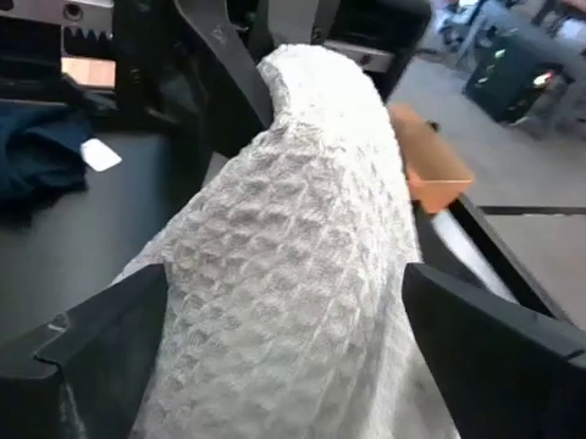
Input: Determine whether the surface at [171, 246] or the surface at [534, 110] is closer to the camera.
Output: the surface at [171, 246]
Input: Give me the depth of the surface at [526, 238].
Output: 2223 millimetres
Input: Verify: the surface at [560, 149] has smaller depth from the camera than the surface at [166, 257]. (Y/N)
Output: N
